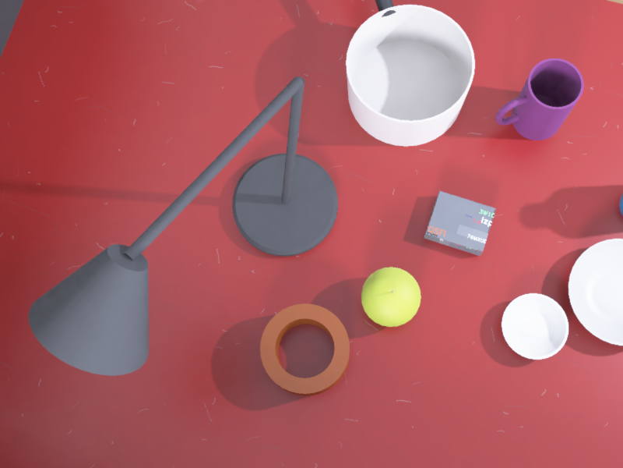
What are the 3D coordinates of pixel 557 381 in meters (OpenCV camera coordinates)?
(0.321, 0.192, 1.100)

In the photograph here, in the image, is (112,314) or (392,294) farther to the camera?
(392,294)

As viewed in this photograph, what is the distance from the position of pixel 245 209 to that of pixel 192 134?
0.470 feet

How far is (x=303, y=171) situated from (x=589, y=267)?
40.7 cm

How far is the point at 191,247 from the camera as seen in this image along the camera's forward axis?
1.16m

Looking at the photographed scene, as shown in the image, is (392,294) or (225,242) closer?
(392,294)

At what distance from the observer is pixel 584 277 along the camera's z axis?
112.2 cm

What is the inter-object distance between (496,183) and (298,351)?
35.8cm

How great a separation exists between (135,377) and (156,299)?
0.353ft

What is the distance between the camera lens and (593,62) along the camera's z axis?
47.47 inches

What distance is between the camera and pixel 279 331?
42.63 inches

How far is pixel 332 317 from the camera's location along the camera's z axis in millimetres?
1084

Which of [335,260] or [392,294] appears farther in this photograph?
[335,260]

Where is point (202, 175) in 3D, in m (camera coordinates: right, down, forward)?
(-0.106, -0.056, 0.811)

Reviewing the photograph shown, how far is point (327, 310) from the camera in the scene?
1087mm

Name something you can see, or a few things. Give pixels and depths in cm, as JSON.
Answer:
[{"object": "box", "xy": [459, 223], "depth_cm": 113.0}, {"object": "bowl", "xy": [535, 326], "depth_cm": 111.4}, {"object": "mug", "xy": [550, 90], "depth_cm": 117.1}]

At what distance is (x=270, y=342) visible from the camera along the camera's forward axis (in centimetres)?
108.0

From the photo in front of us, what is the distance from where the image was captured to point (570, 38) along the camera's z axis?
121.6cm
